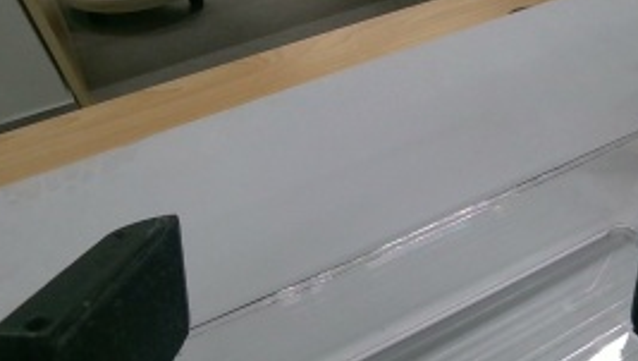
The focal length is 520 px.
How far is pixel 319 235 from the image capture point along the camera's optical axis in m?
0.30

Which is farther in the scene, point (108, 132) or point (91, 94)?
point (91, 94)

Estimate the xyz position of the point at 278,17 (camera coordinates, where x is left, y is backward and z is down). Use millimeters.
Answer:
(130, -1749, -533)

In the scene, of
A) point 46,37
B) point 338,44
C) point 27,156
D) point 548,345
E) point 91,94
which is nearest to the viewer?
point 548,345

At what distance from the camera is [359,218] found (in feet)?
1.02

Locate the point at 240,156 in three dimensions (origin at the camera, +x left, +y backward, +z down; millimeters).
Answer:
(53, -363, -16)

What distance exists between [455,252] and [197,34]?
158.6 cm

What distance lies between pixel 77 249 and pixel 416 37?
0.34 metres

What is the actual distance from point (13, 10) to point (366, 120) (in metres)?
1.15

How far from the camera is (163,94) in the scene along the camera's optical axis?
45.4 centimetres

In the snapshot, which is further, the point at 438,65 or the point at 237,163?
the point at 438,65

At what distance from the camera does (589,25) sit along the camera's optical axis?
1.457 ft

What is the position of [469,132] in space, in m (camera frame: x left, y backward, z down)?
(-0.105, -0.357, -0.033)

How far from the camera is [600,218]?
0.946 feet

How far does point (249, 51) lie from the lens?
5.312ft

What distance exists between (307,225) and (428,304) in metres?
0.09

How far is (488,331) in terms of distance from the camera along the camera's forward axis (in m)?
0.25

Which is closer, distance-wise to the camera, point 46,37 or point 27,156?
point 27,156

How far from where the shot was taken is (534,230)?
28.8 centimetres

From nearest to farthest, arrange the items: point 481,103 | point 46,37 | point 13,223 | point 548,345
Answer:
point 548,345
point 13,223
point 481,103
point 46,37

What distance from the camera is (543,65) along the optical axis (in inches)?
15.99

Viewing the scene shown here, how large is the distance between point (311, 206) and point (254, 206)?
3.6 cm

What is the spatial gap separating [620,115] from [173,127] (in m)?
0.32
